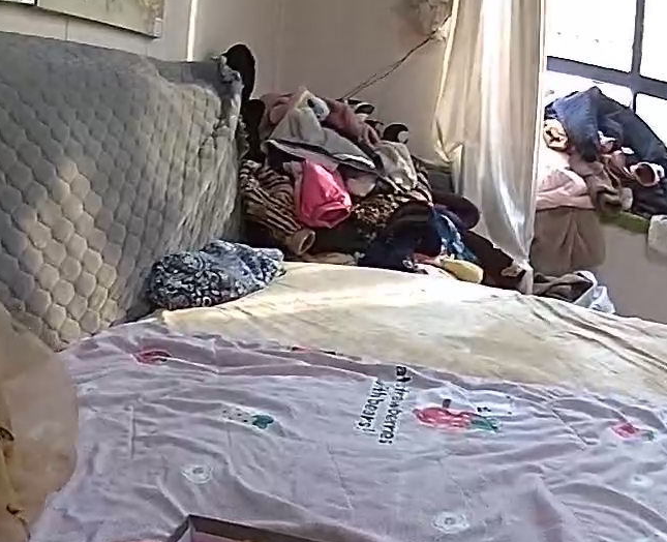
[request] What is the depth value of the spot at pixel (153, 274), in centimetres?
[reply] 139.9 cm.
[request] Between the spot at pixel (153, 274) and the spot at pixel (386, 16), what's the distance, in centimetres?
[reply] 186.1 cm.
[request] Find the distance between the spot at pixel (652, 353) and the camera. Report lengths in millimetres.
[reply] 1299 mm.
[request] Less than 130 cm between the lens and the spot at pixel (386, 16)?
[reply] No.
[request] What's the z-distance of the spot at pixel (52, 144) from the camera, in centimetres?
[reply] 110.8 cm.
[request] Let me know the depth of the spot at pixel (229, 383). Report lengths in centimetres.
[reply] 88.3 cm.
